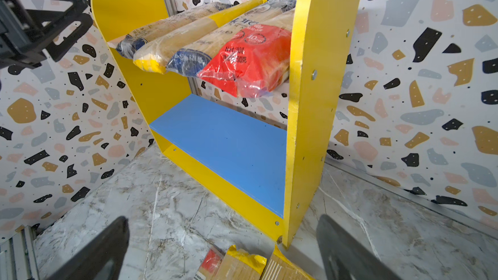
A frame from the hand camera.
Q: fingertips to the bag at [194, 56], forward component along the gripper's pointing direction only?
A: 16.6 cm.
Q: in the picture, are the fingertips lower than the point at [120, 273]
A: No.
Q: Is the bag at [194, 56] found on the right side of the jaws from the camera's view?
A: No
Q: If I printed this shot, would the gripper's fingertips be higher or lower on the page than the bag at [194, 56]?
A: Lower.
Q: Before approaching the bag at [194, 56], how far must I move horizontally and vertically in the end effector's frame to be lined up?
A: Left: 3.1 cm, up: 4.4 cm.
